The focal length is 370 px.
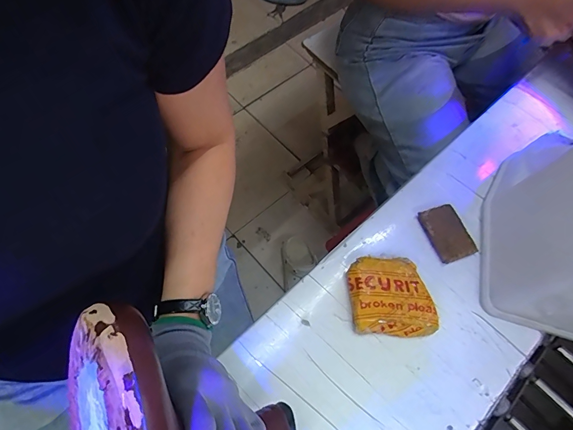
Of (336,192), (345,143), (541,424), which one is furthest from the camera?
(336,192)

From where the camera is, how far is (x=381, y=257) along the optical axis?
452mm

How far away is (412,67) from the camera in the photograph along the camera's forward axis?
70.1cm

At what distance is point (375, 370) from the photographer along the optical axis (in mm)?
408

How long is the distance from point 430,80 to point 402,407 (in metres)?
0.556

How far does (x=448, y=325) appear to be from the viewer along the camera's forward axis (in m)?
0.442

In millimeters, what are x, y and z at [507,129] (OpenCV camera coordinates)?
(333, -130, 592)

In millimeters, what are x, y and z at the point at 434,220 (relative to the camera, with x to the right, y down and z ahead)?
(187, 7, 488)

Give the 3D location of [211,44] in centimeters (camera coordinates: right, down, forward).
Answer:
(-5.1, -11.5, 24.6)

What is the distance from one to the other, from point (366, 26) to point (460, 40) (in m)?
0.179

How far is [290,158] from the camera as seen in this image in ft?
4.757

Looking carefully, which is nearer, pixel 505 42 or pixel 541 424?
pixel 541 424

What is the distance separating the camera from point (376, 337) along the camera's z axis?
0.422 meters

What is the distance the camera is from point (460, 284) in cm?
46.1

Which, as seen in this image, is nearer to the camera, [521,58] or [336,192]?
[521,58]

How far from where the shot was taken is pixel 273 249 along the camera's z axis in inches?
50.36

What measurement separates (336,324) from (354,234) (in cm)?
11.7

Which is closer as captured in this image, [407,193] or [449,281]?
[449,281]

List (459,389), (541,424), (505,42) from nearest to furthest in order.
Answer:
(459,389) → (541,424) → (505,42)

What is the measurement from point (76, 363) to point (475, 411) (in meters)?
0.395

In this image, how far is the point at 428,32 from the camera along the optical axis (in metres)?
0.694

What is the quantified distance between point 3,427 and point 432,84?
0.822m

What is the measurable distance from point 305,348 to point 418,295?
139 mm
